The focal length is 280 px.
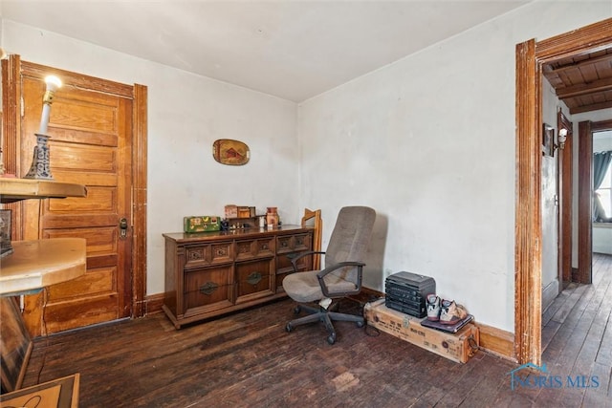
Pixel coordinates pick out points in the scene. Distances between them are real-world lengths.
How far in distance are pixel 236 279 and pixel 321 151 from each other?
193 cm

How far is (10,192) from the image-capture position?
0.69m

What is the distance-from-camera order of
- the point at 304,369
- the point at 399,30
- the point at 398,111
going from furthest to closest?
1. the point at 398,111
2. the point at 399,30
3. the point at 304,369

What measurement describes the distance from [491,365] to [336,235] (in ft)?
5.19

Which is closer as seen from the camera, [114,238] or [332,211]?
[114,238]

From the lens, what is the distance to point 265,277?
10.3ft

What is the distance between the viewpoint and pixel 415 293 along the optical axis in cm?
238

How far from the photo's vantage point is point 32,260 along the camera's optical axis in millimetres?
754

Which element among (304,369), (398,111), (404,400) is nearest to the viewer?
(404,400)

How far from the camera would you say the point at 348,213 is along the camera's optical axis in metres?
2.87

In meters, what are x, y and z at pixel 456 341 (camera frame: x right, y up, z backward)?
(1.08, -0.99, -2.04)

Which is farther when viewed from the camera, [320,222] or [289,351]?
[320,222]

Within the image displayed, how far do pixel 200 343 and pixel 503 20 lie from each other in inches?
135

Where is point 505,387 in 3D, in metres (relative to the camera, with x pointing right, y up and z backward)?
(1.26, -1.16, -1.79)

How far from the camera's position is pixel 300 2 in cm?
201

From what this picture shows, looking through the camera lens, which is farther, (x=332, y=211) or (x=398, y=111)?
(x=332, y=211)

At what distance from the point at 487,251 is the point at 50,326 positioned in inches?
144

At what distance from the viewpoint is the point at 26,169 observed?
2334mm

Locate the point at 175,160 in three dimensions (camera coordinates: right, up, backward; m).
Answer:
(-1.40, 0.47, -3.03)

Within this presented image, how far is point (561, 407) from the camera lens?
160 centimetres

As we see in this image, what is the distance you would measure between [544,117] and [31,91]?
477cm

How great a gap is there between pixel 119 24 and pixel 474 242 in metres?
3.36

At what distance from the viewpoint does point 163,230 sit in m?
2.96
